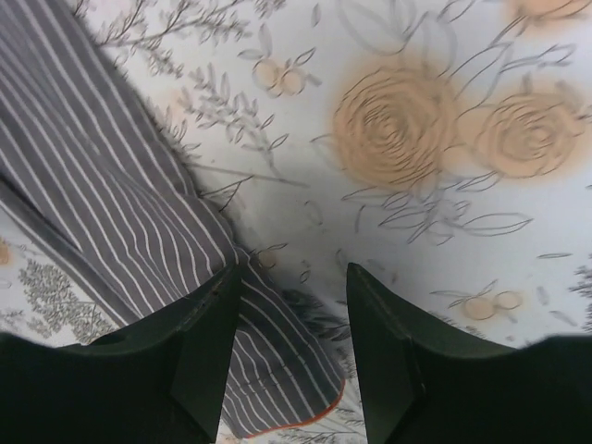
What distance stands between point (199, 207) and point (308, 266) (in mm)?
54

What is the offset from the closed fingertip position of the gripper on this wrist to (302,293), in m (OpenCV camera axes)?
(0.004, 0.012, 0.016)

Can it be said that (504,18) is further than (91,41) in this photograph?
No

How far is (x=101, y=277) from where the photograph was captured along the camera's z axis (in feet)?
0.636

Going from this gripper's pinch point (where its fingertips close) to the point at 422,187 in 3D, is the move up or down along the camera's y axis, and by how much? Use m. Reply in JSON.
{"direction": "up", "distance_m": 0.033}

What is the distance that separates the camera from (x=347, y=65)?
11.8cm

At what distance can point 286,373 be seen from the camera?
18.0 cm

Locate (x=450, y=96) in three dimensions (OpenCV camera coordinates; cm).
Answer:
(4.8, -4.0, 11.3)

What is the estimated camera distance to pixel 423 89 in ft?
0.375

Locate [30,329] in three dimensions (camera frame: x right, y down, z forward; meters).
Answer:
(-0.190, 0.074, 0.257)

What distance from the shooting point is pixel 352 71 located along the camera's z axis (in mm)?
119

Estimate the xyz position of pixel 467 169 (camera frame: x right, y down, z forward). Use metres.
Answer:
(0.057, -0.019, 0.121)

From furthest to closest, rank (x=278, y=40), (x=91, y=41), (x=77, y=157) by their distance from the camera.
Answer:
(x=77, y=157)
(x=91, y=41)
(x=278, y=40)

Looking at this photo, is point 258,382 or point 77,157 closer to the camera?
point 77,157

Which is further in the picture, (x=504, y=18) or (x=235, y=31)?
(x=235, y=31)

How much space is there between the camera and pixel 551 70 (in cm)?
10.2

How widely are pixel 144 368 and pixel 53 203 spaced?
0.161 metres

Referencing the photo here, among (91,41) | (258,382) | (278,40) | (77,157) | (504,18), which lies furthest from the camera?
(258,382)

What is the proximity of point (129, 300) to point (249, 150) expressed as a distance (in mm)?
112

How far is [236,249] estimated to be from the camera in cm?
16.1

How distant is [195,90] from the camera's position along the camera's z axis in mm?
139

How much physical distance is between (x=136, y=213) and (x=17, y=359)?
14.1 cm

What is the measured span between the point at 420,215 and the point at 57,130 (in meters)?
0.161

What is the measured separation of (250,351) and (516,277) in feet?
0.401

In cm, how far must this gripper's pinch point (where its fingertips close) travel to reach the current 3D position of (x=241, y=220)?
3.2

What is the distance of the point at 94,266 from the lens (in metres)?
0.191

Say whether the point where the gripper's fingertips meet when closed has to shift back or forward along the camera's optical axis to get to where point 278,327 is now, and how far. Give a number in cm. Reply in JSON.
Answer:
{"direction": "forward", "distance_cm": 2.0}
